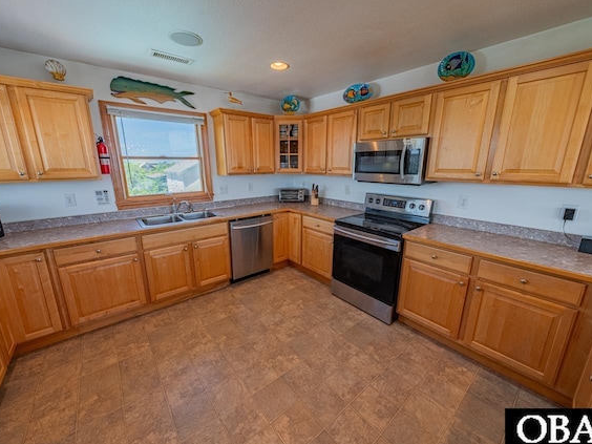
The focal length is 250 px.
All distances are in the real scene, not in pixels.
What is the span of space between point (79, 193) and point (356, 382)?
10.0ft

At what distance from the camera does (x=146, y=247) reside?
240 centimetres

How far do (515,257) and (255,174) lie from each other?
9.82 ft

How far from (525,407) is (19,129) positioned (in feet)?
13.6

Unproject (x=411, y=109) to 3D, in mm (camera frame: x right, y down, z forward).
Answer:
(1070, -1038, 2285)

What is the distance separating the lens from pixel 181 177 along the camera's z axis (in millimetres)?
3145

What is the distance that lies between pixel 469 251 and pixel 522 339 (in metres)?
0.65

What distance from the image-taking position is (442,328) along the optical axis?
2069 mm

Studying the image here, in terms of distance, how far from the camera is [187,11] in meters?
1.53

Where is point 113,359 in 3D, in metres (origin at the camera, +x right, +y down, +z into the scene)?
(-1.45, 1.09, 1.95)

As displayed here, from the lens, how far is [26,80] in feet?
6.19

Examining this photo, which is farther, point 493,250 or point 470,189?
point 470,189

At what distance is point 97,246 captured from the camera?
7.04ft

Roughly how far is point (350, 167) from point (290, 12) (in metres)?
1.65

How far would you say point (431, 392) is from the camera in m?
1.69

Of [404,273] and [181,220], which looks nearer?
[404,273]

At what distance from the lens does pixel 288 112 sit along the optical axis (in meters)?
3.53

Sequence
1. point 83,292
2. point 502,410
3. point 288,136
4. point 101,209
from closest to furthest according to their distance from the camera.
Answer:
1. point 502,410
2. point 83,292
3. point 101,209
4. point 288,136

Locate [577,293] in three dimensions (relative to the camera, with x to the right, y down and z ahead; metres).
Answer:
(1.64, 0.41, 1.44)

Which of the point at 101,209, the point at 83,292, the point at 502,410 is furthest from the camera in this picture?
the point at 101,209

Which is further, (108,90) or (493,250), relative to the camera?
(108,90)

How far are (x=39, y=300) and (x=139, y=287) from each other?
2.24 feet

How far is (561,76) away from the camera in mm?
1583
